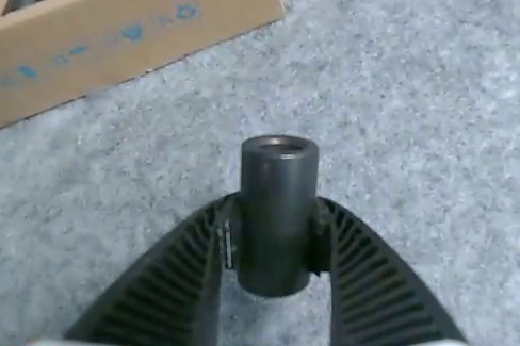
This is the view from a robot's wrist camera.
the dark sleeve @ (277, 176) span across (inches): 0.7
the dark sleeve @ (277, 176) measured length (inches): 1.6
